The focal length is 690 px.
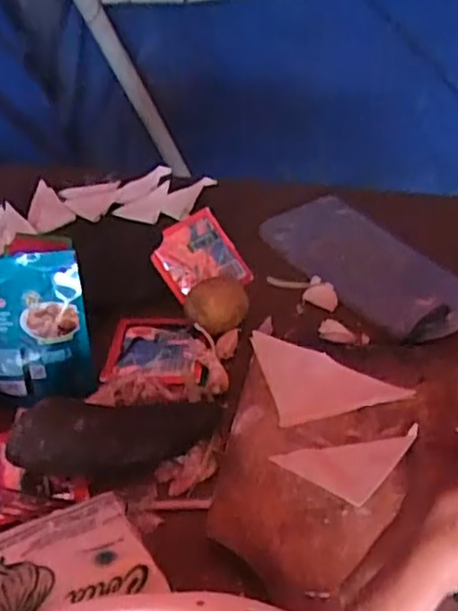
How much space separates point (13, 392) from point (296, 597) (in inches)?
10.25

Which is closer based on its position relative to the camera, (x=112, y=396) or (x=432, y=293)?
(x=112, y=396)

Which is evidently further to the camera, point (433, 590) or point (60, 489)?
point (60, 489)

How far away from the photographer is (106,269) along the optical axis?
0.711 m

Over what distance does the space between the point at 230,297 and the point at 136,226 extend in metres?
0.220

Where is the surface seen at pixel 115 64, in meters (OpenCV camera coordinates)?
(-0.211, -0.449, 1.337)

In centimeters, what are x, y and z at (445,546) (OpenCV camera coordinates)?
(6.6, 7.3, 20.0)

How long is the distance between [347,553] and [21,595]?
7.19 inches

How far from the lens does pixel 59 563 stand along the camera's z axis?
1.196ft

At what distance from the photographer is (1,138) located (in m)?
1.264

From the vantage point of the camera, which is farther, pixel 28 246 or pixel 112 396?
pixel 28 246

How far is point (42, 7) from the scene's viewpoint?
116.8cm

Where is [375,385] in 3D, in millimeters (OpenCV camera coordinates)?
(108, 58, 495)

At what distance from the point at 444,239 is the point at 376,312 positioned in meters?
0.131

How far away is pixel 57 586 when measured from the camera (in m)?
0.352

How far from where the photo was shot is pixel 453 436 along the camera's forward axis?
46.3cm

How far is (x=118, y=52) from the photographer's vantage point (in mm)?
1322

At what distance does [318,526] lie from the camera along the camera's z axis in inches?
16.19

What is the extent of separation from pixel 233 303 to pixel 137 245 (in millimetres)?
206

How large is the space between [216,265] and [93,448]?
23.4 centimetres

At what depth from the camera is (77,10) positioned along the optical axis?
3.982ft

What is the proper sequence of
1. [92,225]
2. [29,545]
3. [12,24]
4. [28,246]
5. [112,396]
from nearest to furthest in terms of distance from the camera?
[29,545] < [112,396] < [28,246] < [92,225] < [12,24]

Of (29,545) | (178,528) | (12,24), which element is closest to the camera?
(29,545)
